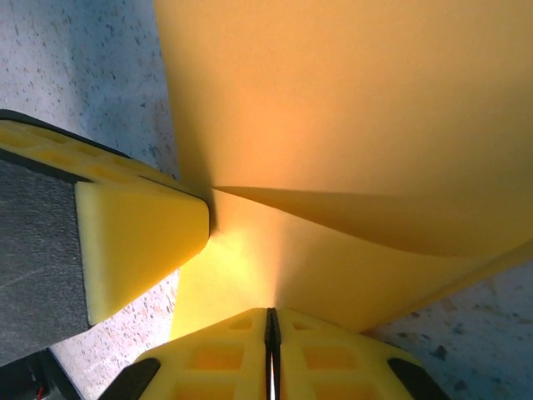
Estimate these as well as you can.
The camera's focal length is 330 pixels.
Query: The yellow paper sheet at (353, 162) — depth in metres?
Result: The depth is 0.068 m.
